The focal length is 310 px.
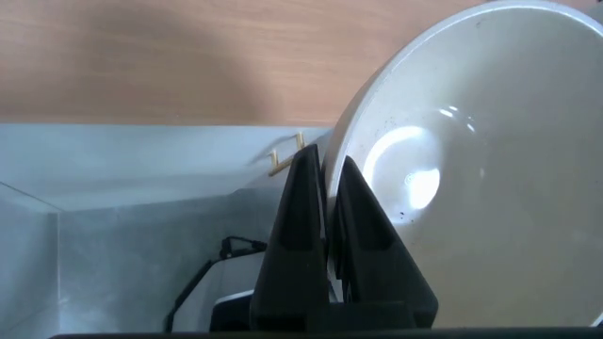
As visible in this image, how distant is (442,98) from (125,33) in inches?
8.39

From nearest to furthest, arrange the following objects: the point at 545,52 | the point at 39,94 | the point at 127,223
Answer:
the point at 545,52, the point at 39,94, the point at 127,223

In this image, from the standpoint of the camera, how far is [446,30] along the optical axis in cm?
10.9

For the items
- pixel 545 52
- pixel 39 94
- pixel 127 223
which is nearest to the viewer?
pixel 545 52

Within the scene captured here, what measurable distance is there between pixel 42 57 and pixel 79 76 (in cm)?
2.1

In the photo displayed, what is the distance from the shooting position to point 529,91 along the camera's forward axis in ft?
0.49

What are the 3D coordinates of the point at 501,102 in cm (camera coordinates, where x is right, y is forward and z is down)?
(10.4, 15.6, -3.6)

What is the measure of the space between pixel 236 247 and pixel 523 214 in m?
0.87

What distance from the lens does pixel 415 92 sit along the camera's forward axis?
0.15m

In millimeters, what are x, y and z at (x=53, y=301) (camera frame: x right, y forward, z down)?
(-566, 693, 297)

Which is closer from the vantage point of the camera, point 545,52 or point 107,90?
point 545,52

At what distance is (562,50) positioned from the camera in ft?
0.41

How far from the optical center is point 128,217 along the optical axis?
0.81m

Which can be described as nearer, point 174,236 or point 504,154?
point 504,154

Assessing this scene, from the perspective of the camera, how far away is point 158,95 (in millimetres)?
214

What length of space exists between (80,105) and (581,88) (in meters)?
0.27

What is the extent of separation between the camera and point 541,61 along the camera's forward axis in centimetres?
13.4

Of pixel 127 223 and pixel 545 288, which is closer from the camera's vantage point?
pixel 545 288

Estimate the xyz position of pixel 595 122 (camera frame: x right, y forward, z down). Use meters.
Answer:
(0.137, 0.141, -0.023)

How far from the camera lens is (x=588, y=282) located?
14.3cm

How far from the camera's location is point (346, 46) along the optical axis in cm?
31.8

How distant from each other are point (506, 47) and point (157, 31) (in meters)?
0.22

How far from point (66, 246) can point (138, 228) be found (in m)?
0.16
